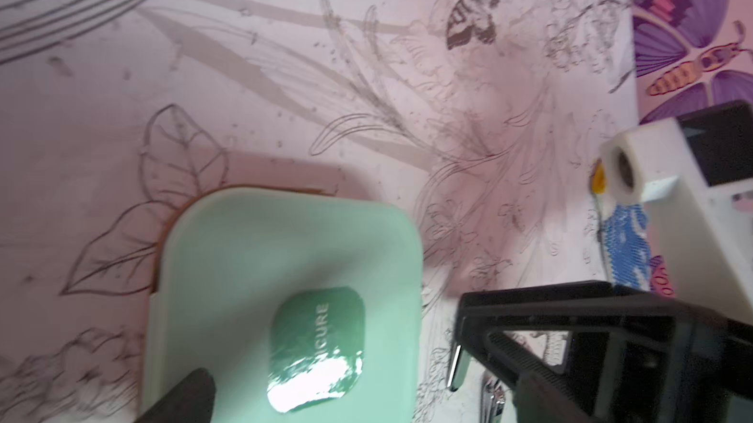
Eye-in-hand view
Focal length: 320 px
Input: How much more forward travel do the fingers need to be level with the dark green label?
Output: 0.9 in.
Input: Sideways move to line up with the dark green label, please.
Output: Left 0.8 in.
